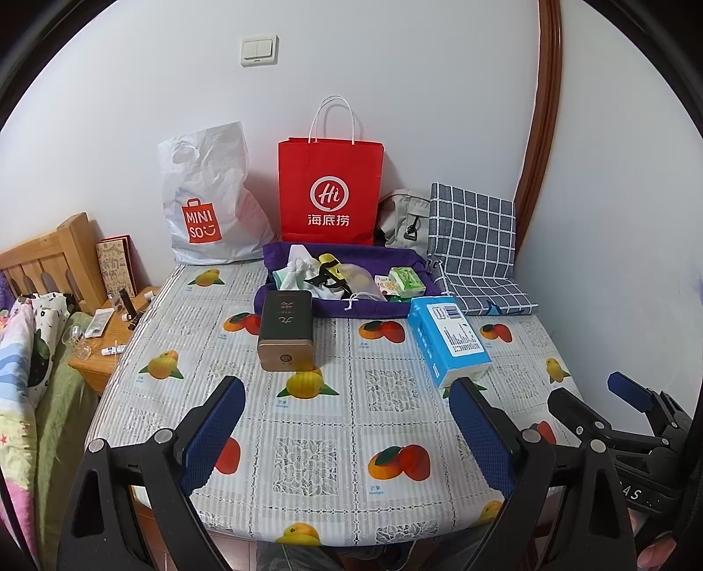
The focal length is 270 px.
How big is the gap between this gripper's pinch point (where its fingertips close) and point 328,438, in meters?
0.240

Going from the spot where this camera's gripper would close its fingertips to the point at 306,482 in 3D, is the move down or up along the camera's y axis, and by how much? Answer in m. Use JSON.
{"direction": "down", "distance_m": 0.179}

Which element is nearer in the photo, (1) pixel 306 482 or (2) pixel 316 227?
(1) pixel 306 482

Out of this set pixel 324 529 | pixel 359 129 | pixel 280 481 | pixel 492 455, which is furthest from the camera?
pixel 359 129

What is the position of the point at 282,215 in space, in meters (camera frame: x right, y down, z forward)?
(-0.153, -0.211, 0.600)

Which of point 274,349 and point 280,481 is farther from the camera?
point 274,349

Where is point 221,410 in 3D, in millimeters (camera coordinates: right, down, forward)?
(-48, 40, 90)

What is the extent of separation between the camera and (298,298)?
432mm

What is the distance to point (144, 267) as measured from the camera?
0.743 m

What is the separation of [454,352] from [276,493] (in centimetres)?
31.5

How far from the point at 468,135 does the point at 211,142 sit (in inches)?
25.42

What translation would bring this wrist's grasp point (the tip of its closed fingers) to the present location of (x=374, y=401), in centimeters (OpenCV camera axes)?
(3.9, 10.4, 24.1)

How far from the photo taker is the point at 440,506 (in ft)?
0.833

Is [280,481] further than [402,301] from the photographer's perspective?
No

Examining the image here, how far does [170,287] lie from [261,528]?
1.702 feet

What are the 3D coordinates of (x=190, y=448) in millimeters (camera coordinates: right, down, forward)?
(-49, 45, 65)

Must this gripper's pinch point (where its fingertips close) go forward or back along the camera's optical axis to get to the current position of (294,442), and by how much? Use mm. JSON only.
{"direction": "forward", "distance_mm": 184}

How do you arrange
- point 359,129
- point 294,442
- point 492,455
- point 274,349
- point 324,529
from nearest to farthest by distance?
point 492,455
point 324,529
point 294,442
point 274,349
point 359,129

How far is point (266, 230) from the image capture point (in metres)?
0.609

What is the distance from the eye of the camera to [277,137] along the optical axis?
56.7 cm

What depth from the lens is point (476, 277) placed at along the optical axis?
2.044 ft

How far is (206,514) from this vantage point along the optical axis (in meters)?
0.217

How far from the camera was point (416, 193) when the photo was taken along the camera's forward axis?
1.960ft

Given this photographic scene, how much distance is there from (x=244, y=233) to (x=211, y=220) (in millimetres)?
82

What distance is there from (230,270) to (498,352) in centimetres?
59.9

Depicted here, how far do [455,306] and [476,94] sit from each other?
601 millimetres

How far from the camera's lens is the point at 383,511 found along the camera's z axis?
251 millimetres
